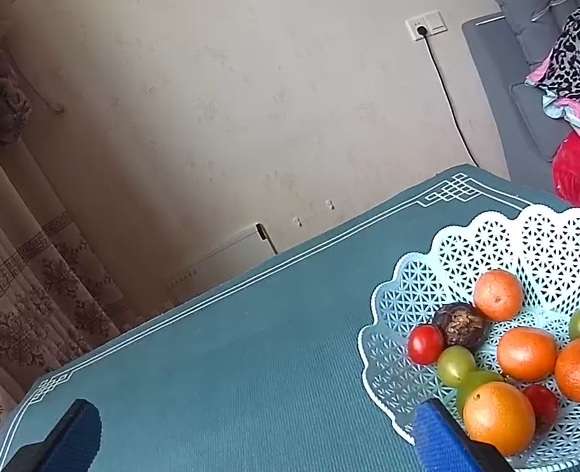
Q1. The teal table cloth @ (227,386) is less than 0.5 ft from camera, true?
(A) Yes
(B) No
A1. B

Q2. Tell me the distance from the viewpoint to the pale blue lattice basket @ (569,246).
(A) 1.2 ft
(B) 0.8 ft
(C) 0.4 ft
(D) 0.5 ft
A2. B

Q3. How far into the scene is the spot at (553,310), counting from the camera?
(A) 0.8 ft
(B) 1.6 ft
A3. A

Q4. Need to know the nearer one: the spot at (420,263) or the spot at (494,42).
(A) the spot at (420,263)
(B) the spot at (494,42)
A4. A

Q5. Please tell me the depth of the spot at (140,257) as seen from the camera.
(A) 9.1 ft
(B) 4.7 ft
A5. B

